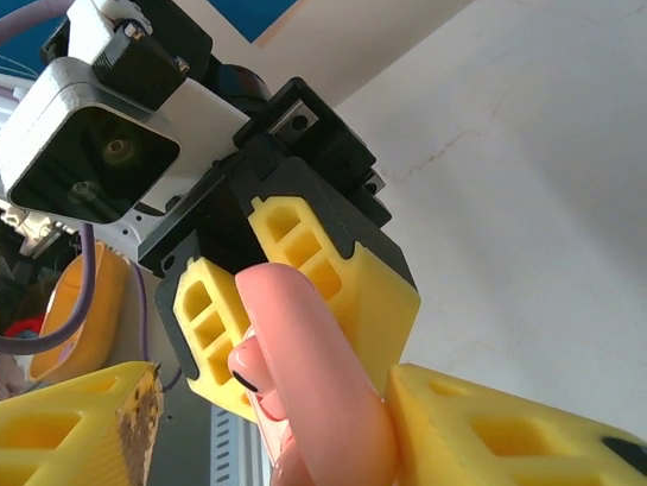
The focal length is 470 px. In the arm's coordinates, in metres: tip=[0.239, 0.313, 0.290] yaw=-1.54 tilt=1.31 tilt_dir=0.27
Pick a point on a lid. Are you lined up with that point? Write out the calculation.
Lid: pixel (332, 390)
Where the gripper would land, going straight down: (271, 384)
Offset right in the picture ~ 0.015 m
Offset up in the picture ~ -0.005 m
Picture right, in the arm's axes = (cos(yaw), sin(yaw)) = (cos(-1.54), sin(-1.54)) = (0.031, -1.000)
Picture up, in the arm's axes = (-sin(yaw), cos(yaw)) = (1.000, 0.031)
Move = offset right * picture right + offset up * picture up = 0.015 * (0.031, -1.000) + (-0.005) * (1.000, 0.031) = (-0.005, -0.015) m
Goal = tip + move = (0.239, 0.313) + (-0.005, -0.015) = (0.234, 0.298) m
Distance to move = sqrt((-0.005)**2 + (-0.015)**2) = 0.016 m
Lined up (within 0.02 m)? 0.016 < 0.02, so yes
